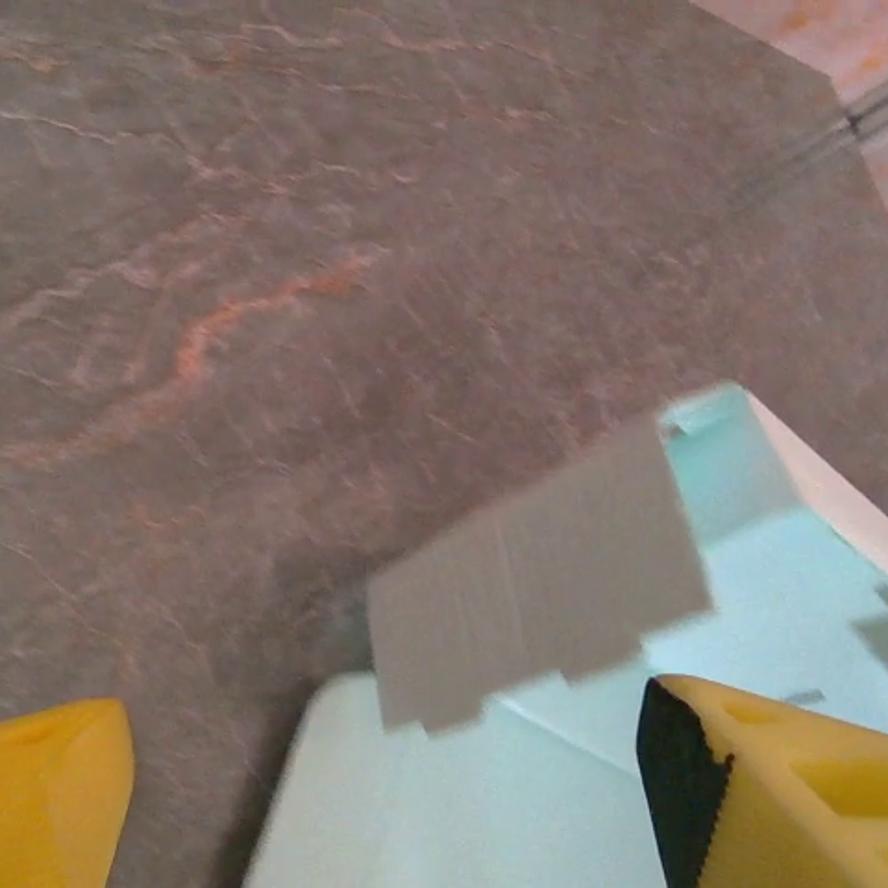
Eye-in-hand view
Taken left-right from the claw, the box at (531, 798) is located 4.7 centimetres to the right.
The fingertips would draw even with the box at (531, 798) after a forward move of 8.6 centimetres.
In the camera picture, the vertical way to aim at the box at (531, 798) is down.
